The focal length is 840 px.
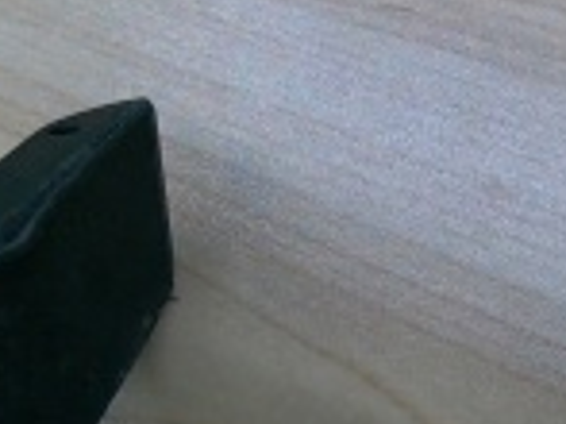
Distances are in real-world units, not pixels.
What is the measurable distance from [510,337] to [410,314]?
12mm

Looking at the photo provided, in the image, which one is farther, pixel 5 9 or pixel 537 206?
pixel 5 9

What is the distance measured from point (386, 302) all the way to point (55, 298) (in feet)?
0.135

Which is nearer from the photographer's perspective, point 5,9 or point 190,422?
point 190,422

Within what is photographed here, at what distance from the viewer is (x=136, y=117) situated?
0.275ft

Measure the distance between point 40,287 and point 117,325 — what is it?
1.5 centimetres

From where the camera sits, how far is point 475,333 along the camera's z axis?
0.097 m

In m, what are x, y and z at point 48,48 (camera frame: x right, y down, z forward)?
(-0.031, -0.023, 0.121)

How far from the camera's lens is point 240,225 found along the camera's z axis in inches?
4.20

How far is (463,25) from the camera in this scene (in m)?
0.111

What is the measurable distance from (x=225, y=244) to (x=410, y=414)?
30 millimetres

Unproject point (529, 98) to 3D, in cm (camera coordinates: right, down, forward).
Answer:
(3.2, -1.5, 10.6)

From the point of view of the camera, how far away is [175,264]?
0.109 meters

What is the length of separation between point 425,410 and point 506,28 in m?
0.051

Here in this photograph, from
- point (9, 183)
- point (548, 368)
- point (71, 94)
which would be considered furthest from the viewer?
point (71, 94)

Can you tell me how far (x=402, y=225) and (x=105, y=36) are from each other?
0.163ft

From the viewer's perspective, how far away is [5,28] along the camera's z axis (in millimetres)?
123

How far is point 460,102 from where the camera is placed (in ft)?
0.352

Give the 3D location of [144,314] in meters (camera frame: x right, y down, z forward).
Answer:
(-0.014, 0.010, 0.094)

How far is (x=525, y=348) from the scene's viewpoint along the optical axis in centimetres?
9.5

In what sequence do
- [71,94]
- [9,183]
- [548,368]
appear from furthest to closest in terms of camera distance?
[71,94]
[548,368]
[9,183]

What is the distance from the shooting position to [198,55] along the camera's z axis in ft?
0.382
